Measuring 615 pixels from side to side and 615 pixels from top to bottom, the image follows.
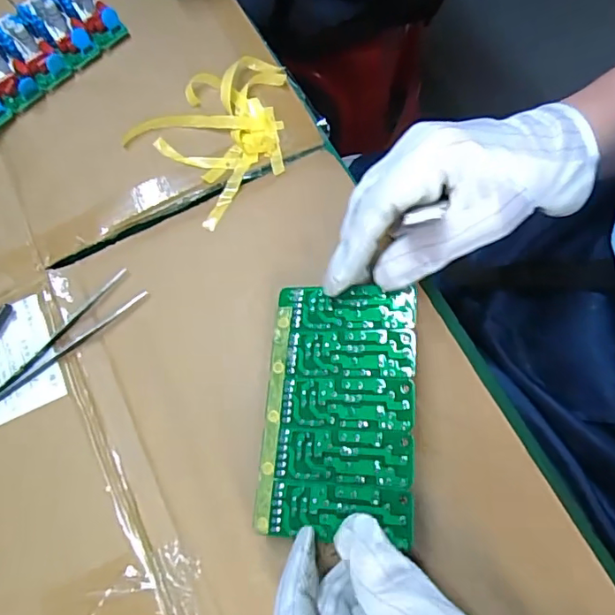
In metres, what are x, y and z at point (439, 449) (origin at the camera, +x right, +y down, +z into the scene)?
(0.071, 0.076, 0.286)

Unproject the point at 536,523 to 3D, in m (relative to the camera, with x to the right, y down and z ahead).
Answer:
(0.118, 0.111, 0.273)

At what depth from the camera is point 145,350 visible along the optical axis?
31.3 cm

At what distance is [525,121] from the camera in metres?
0.285

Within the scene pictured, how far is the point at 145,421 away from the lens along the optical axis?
30.3 cm

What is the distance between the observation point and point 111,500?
0.957 ft

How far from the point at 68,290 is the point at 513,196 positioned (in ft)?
0.879

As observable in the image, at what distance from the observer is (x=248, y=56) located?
0.374 meters

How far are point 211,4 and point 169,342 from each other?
0.268 metres

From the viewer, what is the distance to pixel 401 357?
271 millimetres

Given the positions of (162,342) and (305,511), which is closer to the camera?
(305,511)

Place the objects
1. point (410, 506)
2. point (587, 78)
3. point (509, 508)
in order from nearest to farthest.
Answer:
point (410, 506), point (509, 508), point (587, 78)

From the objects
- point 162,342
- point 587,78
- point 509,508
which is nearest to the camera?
point 509,508

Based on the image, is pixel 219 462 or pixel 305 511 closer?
pixel 305 511

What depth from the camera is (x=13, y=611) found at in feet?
0.890

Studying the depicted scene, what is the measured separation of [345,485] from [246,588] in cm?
7.8

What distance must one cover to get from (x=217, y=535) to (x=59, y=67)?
0.329 meters

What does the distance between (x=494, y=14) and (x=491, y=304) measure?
130.3 cm

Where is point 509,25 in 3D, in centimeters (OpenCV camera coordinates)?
(56.6, -79.2, 144.7)

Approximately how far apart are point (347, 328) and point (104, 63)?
27.5 centimetres

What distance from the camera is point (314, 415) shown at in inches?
10.72

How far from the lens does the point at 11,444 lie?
11.85 inches

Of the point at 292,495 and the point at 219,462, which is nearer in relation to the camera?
the point at 292,495
